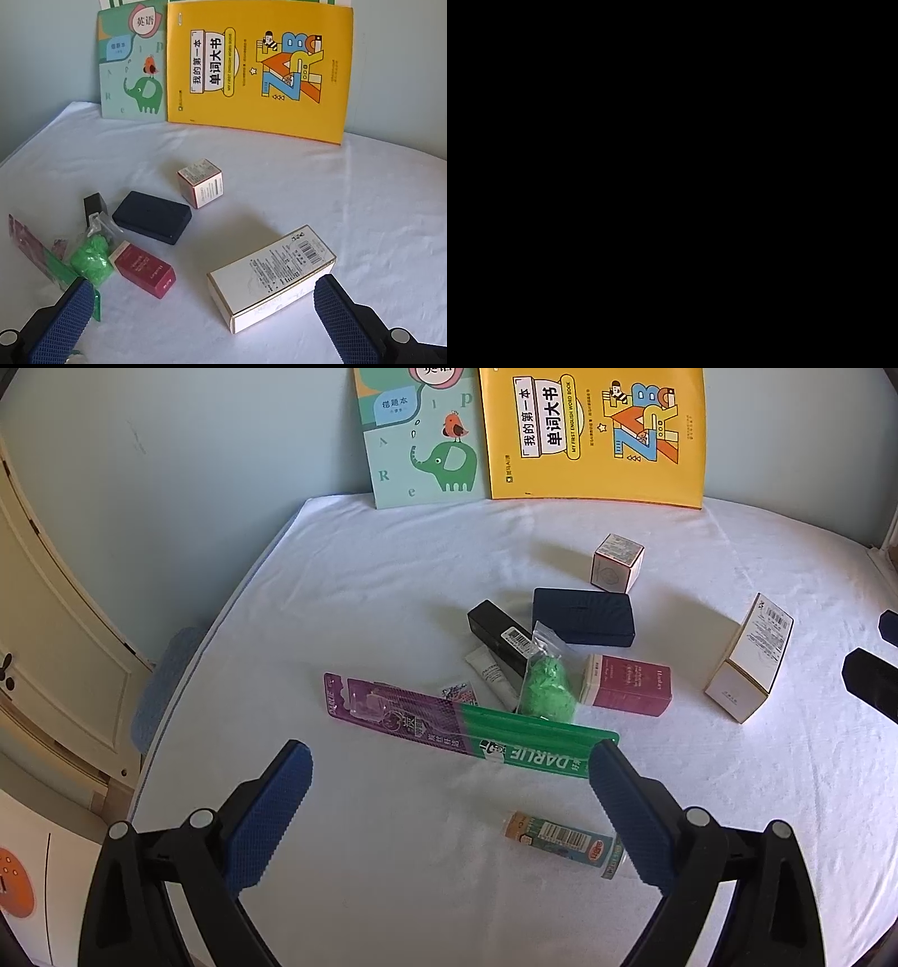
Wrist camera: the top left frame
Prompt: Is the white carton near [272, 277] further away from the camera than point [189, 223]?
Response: no

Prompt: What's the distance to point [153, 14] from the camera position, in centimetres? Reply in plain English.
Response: The distance between the lens and point [153, 14] is 45.1 cm.

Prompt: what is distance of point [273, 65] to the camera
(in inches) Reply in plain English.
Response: The range from the camera to point [273, 65] is 16.9 in.

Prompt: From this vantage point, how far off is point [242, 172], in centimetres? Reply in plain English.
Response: In camera coordinates, point [242, 172] has a depth of 40.1 cm.

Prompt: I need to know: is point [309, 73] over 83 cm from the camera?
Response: no

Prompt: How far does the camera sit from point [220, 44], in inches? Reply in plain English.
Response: Point [220, 44] appears at a camera distance of 17.4 in.

